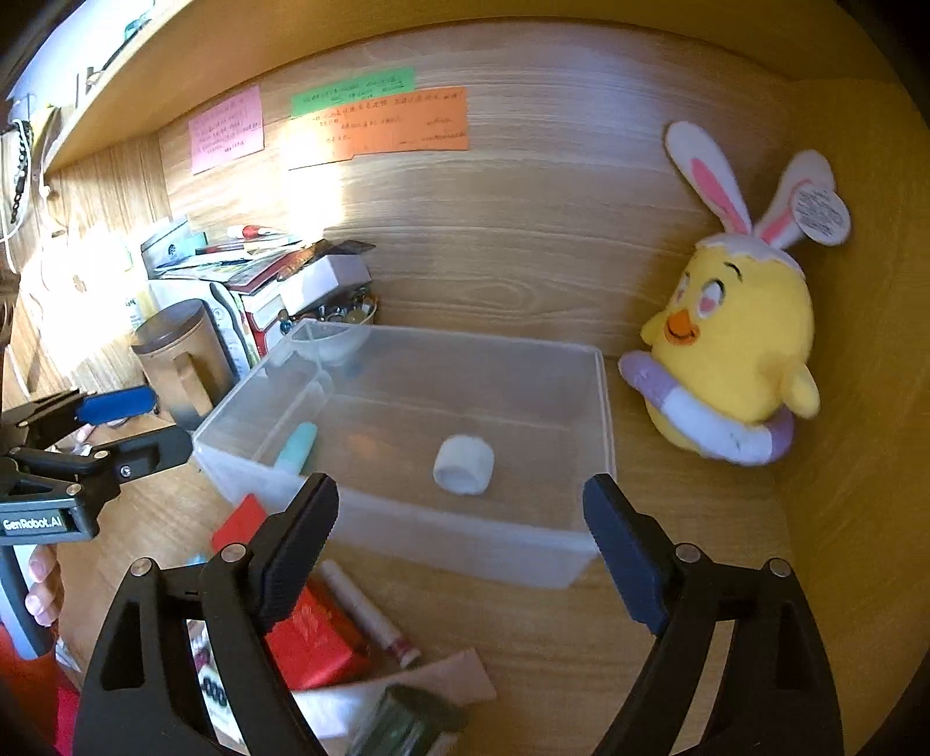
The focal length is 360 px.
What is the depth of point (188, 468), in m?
0.264
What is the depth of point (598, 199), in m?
0.277
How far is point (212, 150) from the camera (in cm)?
30.9
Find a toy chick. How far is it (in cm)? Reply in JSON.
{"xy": [725, 376], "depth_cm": 18.9}
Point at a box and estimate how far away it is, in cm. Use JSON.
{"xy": [382, 392], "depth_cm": 32.9}
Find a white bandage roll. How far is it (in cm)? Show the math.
Location: (463, 468)
Edge pixels: (435, 459), (492, 470)
Span in pixels = √((492 - 435)² + (470 - 459)²) = 58 px
Actual span ≈ 3.8 cm
Depth = focal length · actual span / span in pixels = 360 · 3.8 / 58 = 23.6 cm
